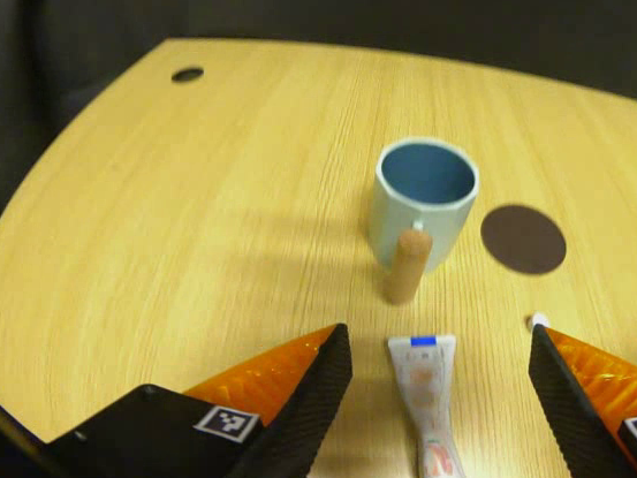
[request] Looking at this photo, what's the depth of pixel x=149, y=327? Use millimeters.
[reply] Around 270 mm.
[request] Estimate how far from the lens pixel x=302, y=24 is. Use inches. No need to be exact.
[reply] Around 22 in.
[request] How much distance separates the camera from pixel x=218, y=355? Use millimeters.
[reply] Around 258 mm.
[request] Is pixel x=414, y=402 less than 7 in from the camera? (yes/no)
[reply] No.
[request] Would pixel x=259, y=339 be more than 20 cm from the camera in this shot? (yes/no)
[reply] Yes.
